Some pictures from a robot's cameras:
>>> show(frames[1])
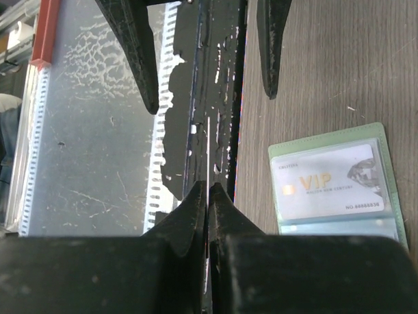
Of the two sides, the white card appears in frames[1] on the right.
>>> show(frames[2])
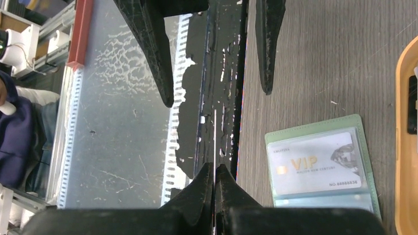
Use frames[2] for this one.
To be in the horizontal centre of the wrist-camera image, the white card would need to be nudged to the left.
